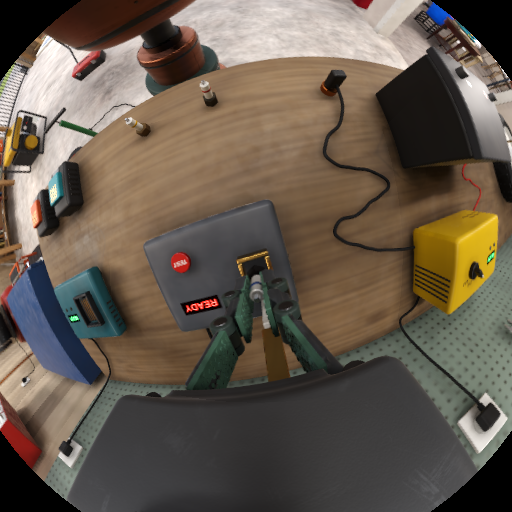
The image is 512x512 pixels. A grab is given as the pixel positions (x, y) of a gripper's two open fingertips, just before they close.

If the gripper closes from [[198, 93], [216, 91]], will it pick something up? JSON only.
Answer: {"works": true}

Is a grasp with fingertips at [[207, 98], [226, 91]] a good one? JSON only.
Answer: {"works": false, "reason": "slips"}

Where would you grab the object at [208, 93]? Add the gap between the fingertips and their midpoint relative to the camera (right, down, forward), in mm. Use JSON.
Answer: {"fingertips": [[197, 97], [218, 88]], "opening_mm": 35, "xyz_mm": [-74, -250, 202]}

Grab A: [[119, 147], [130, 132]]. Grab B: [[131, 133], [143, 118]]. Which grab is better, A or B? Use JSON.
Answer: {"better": "B", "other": "misses"}

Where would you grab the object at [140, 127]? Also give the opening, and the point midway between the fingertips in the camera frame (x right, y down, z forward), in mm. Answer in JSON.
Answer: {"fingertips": [[130, 134], [143, 118]], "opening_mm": 34, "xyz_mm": [-197, -215, 211]}

